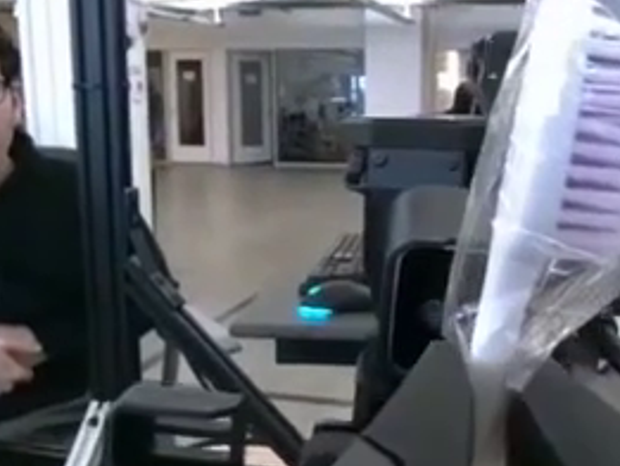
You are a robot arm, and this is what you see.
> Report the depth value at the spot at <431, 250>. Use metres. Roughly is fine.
0.20 metres
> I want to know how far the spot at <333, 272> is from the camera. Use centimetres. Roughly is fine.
120 centimetres
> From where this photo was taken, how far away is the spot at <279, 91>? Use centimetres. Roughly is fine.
493 centimetres
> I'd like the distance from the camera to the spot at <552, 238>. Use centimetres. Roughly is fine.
9 centimetres
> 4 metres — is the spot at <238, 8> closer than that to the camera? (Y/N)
N
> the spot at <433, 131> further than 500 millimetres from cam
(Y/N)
N
